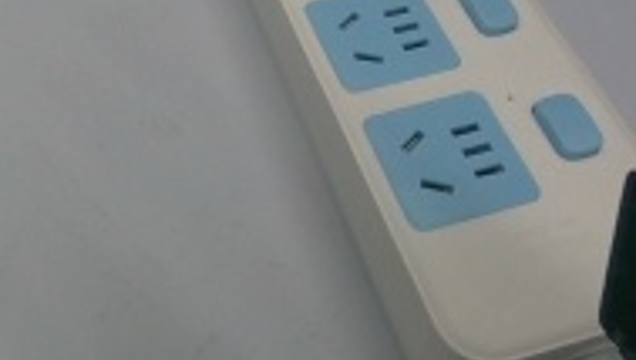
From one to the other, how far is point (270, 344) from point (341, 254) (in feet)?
0.11

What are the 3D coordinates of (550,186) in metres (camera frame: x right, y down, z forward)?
(0.054, 0.001, 0.190)

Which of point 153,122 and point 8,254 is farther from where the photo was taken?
point 153,122

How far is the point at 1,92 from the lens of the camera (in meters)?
0.22

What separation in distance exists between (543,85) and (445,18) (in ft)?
0.11

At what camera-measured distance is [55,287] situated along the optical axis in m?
0.19

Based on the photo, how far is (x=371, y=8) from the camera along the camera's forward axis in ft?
0.70

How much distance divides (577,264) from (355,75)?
0.230 ft

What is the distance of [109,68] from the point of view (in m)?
0.23

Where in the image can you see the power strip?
[422, 102]

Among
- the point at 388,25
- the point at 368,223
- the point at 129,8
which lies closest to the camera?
the point at 368,223

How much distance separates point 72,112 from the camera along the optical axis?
0.713 feet

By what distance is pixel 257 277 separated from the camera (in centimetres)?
19.9

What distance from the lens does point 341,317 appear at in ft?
0.64

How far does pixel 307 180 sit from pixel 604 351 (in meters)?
0.09

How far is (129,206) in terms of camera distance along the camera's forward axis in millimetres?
204

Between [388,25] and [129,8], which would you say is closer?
[388,25]

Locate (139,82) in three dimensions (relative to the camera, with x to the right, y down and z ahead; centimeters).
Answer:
(-5.7, -3.1, 22.6)
